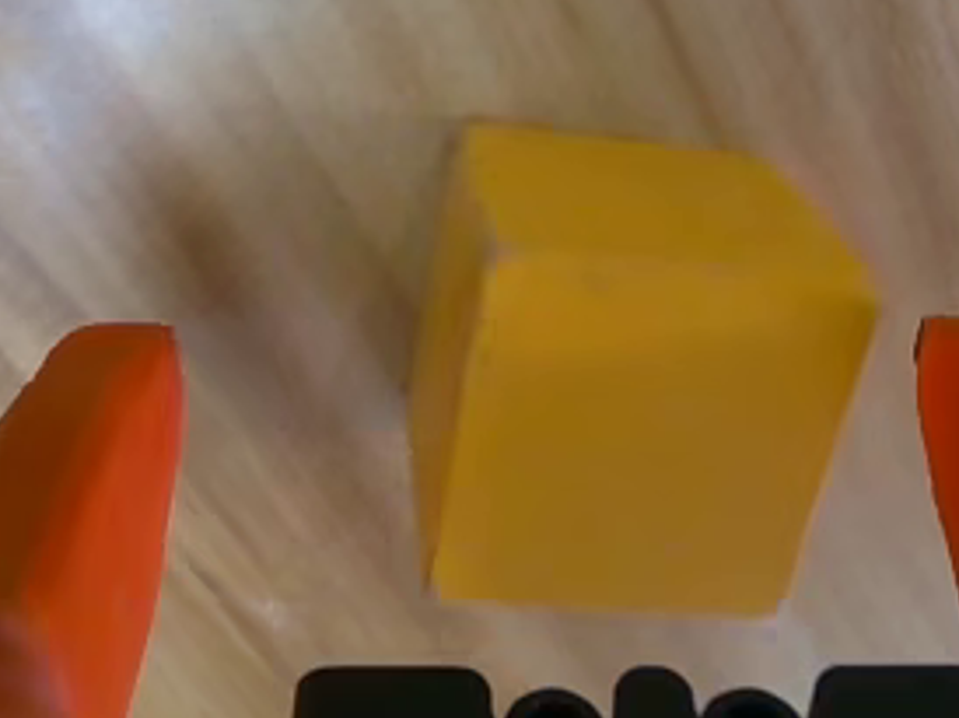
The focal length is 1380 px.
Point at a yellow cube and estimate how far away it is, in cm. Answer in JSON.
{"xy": [649, 316], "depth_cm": 12.7}
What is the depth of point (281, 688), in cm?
19.0
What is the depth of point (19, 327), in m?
0.166
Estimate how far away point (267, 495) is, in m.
0.178
